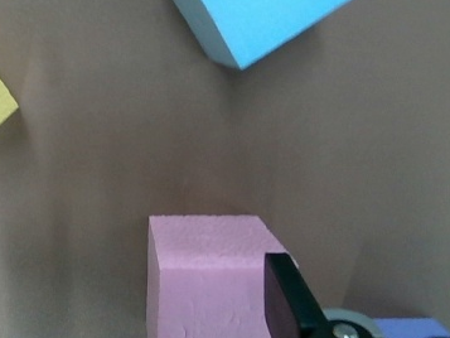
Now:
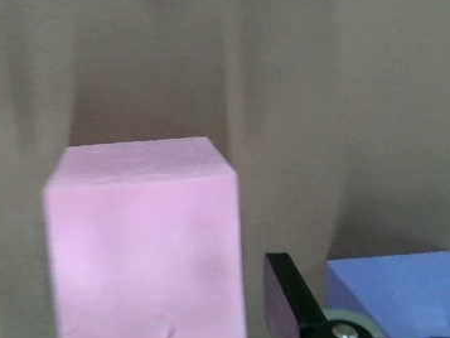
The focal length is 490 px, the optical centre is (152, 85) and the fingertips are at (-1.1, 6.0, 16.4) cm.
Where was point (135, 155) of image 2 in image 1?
[210, 233]
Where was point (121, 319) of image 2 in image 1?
out of view
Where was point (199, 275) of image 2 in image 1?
[260, 336]
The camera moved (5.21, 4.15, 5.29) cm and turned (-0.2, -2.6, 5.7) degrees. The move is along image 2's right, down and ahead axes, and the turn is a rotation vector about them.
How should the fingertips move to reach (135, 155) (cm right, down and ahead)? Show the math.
Match in image 1: (210, 233)
Lens distortion: small
Without the rotation = (210, 233) rotated by (0.2, 2.6, -5.7) degrees = (247, 225)
Shift in x = 247 - 135 = 112 px
Pixels from centre = 247 - 152 = 95 px
Depth = (focal length * move right - pixels from centre * move ahead) / shift = (490 * 5.21 - 95 * 5.29) / 112 = (2552.9 - 502.55) / 112 = 2050.35 / 112 = 18.3 cm
Right of the camera = (x - centre x) * depth / focal length = (135 - 152) * 18.3 / 490 = -0.6 cm
Down from the camera = (y - centre y) * depth / focal length = (155 - 85) * 18.3 / 490 = 2.6 cm
Offset = (right, down, depth) - fingertips = (-0.6, 2.6, 18.3) - (-1.1, 6.0, 16.4) = (0.5, -3.4, 1.9) cm
Between the fingers? no
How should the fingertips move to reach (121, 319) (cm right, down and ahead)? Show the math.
Match in image 1: out of view, so can't triangulate
Estimated depth: about 15.3 cm
Right of the camera = (x - centre x) * depth / focal length = (121 - 152) * 15.3 / 490 = -1.0 cm
Down from the camera = (y - centre y) * depth / focal length = (319 - 85) * 15.3 / 490 = 7.3 cm
Offset = (right, down, depth) - fingertips = (-1.0, 7.3, 15.3) - (-1.1, 6.0, 16.4) = (0.1, 1.3, -1.1) cm
Between the fingers? maybe
